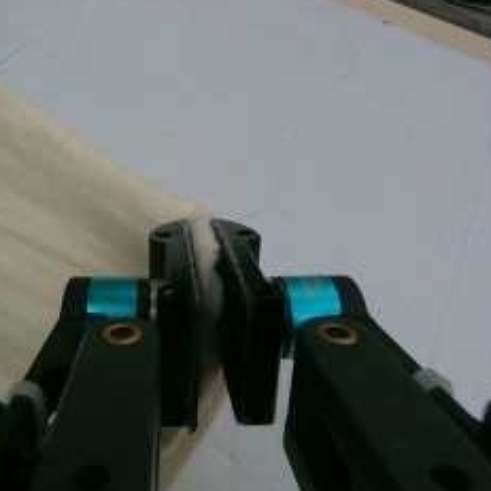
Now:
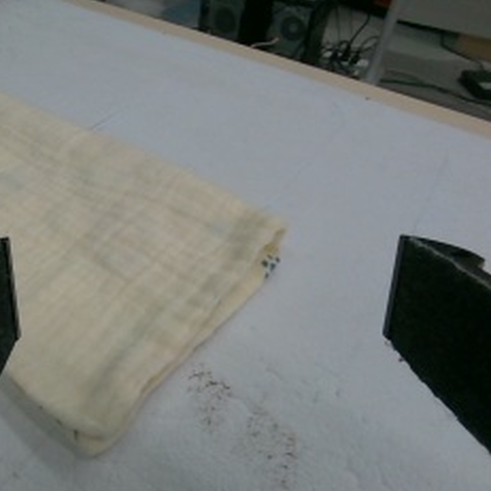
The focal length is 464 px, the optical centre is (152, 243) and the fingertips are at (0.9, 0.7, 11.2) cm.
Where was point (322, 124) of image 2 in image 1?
[327, 64]
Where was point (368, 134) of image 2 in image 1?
[390, 82]
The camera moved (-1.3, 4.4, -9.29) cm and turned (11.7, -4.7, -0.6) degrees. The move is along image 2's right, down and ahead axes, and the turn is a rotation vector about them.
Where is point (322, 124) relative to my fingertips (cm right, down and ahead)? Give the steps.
Same point in image 1: (327, 64)
Lens distortion: small
Corrected for the turn = (327, 64) rotated by (-11.7, 4.7, 0.6) degrees = (362, 164)
Disparity in x = 362 - 322 = 40 px
Pixels from centre = 362 - 152 = 210 px
Depth = (focal length · move right - pixels from centre · move ahead) / disparity = (464 · (-1.3) - 210 · (-9.29)) / 40 = (-603.2 - (-1950.9)) / 40 = 1347.7 / 40 = 33.7 cm
Right of the camera = (x - centre x) · depth / focal length = (322 - 152) · 33.7 / 464 = 12.3 cm
Down from the camera = (y - centre y) · depth / focal length = (124 - 243) · 33.7 / 464 = -8.6 cm
Offset = (right, down, depth) - fingertips = (12.3, -8.6, 33.7) - (0.9, 0.7, 11.2) = (11.4, -9.3, 22.5) cm
Between the fingers? no
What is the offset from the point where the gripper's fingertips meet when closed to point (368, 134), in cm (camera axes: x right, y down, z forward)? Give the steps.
Same point in image 1: (390, 82)
Lens distortion: small
Corrected for the turn = (390, 82) rotated by (-11.7, 4.7, 0.6) degrees = (428, 180)
Disparity in x = 428 - 368 = 60 px
Pixels from centre = 428 - 152 = 276 px
Depth = (focal length · move right - pixels from centre · move ahead) / disparity = (464 · (-1.3) - 276 · (-9.29)) / 60 = (-603.2 - (-2564.04)) / 60 = 1960.84 / 60 = 32.7 cm
Right of the camera ≈ 15.4 cm
Down from the camera ≈ -7.7 cm
Offset = (right, down, depth) - fingertips = (15.4, -7.7, 32.7) - (0.9, 0.7, 11.2) = (14.5, -8.4, 21.5) cm
Between the fingers? no
